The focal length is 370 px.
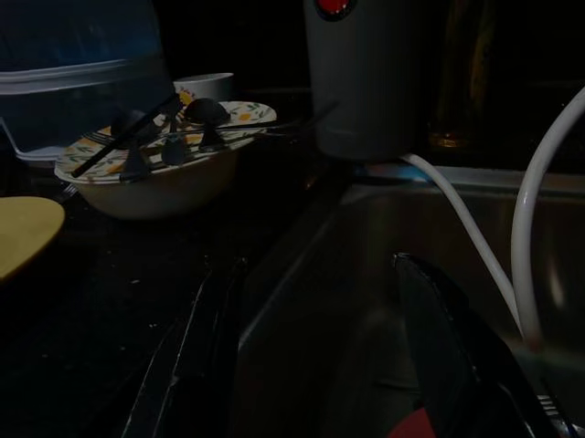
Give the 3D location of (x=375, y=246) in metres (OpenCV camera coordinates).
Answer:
(0.089, 0.039, 0.383)

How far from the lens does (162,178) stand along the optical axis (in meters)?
0.262

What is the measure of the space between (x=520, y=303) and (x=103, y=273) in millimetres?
269

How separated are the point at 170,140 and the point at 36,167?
30.5cm

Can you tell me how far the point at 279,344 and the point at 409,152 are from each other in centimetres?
23.7

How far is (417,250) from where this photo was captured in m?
0.367

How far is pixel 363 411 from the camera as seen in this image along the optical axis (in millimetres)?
352

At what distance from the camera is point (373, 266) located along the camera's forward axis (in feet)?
1.279

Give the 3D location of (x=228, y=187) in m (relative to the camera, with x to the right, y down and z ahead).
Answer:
(-0.059, -0.021, 0.356)

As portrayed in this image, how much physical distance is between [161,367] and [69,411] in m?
0.118

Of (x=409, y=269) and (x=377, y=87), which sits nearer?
(x=409, y=269)

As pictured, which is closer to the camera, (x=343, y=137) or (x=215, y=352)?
(x=215, y=352)

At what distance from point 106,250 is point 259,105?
0.199 metres

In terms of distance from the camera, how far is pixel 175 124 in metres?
0.340

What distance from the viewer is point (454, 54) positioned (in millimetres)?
345

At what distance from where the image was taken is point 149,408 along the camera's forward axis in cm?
6.1

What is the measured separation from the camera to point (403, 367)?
1.300 feet

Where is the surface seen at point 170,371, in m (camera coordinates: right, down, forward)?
(-0.021, 0.030, 0.067)

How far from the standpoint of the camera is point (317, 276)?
1.116 feet

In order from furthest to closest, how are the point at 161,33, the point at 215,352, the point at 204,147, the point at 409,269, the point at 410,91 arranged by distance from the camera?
the point at 161,33 → the point at 410,91 → the point at 204,147 → the point at 409,269 → the point at 215,352

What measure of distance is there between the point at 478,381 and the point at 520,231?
206 mm

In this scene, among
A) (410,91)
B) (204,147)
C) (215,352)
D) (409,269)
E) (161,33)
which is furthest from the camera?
(161,33)

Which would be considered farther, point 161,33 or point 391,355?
point 161,33
